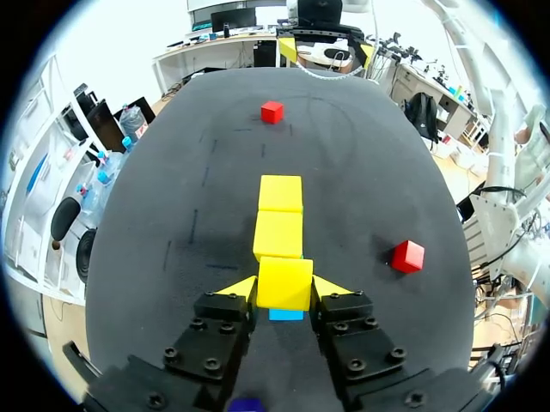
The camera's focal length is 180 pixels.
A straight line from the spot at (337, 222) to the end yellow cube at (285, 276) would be 14.0 centimeters long.
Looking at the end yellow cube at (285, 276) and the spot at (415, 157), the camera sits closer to the end yellow cube at (285, 276).
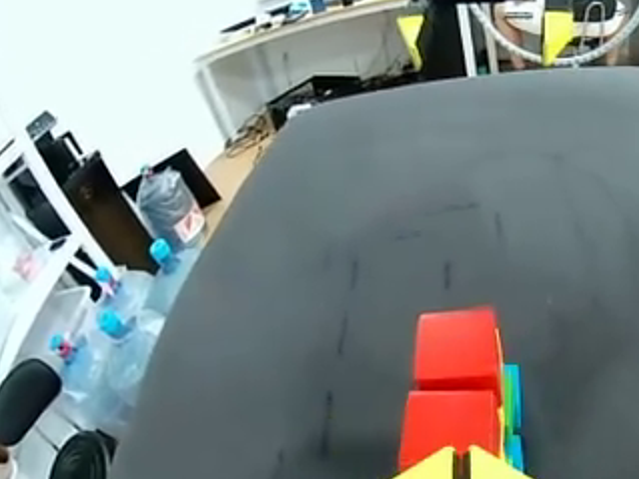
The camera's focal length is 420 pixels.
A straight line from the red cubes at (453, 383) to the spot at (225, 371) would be 26.0 centimeters long.
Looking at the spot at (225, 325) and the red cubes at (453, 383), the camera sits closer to the red cubes at (453, 383).
